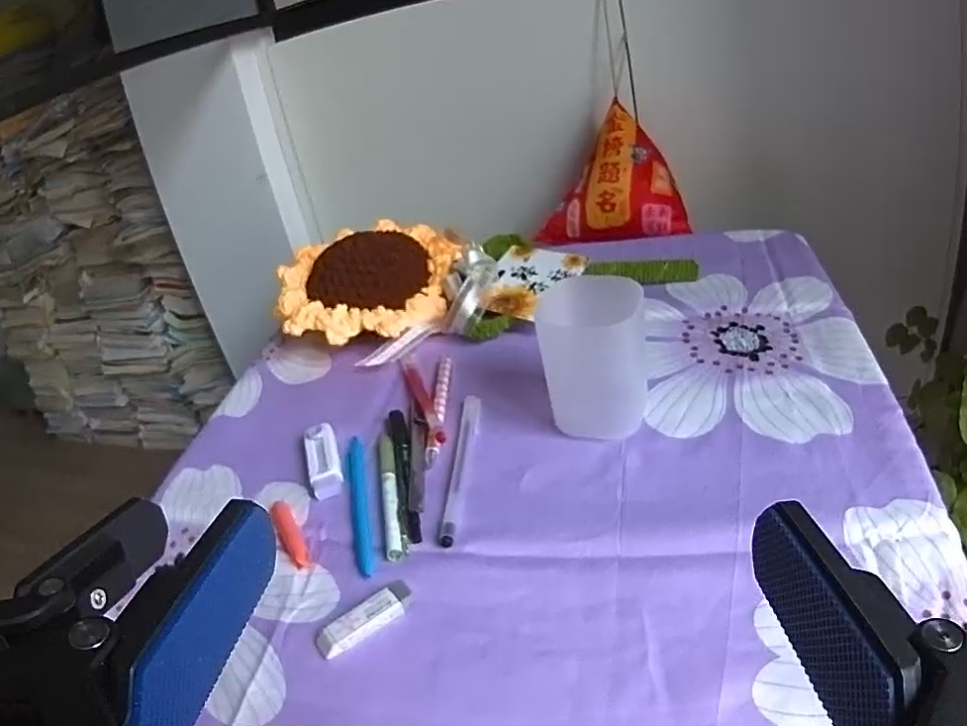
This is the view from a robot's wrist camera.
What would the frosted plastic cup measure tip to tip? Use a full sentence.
Measured along its longest side, the frosted plastic cup is about 0.113 meters.

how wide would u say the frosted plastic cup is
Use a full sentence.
Width-wise, the frosted plastic cup comes in at 0.068 meters.

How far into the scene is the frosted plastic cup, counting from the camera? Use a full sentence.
Seen from the camera, the frosted plastic cup lies at a depth of 0.390 meters.

